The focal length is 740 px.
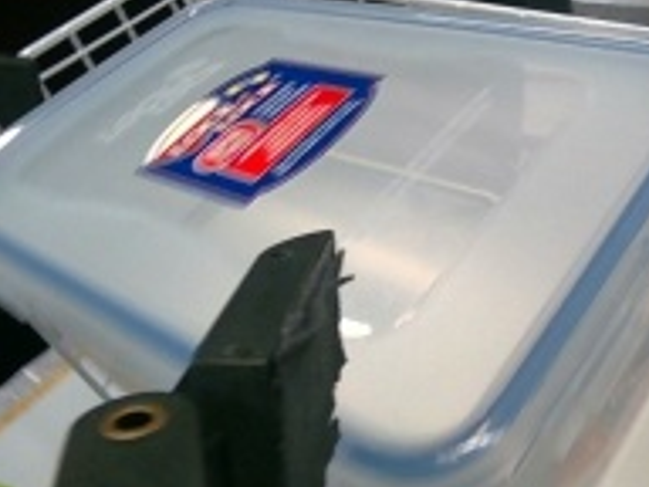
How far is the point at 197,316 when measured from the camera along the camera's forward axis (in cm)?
21.6

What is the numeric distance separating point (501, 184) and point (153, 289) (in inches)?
4.32

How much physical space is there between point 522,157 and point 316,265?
14.6cm

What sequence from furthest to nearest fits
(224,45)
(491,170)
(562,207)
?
(224,45) > (491,170) > (562,207)

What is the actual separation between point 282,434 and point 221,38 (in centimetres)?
30.2

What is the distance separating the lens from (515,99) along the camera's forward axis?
24.8 centimetres

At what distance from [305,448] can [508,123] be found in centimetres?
17.8

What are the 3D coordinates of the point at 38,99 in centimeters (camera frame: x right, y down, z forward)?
(-9.8, -5.0, 27.6)

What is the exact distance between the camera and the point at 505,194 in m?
0.214

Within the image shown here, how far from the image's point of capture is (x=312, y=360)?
8.8 cm

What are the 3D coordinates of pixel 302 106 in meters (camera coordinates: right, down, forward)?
(-0.007, -0.053, 0.290)

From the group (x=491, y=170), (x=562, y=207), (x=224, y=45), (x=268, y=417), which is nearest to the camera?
(x=268, y=417)

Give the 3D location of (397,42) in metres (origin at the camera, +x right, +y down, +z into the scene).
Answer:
(0.031, -0.083, 0.304)

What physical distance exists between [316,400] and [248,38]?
28.2 centimetres

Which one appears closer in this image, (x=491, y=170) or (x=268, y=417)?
(x=268, y=417)

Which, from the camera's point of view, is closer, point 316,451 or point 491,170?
point 316,451

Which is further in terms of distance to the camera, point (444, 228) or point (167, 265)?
point (167, 265)

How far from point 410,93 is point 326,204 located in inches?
2.47

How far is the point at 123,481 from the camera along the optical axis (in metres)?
0.063

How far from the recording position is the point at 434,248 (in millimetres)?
208

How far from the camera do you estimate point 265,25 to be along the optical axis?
1.149 feet

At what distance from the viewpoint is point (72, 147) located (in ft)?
1.038

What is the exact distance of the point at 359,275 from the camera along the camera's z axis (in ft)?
0.687
